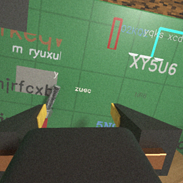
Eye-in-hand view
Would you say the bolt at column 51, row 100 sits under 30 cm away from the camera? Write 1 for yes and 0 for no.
1
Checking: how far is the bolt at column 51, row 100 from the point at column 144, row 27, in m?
0.149 m
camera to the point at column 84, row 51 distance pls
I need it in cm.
17.2 cm
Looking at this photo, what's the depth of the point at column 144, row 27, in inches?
7.0 in
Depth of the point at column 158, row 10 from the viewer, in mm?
901 mm
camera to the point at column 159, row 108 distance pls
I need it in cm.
20.9 cm
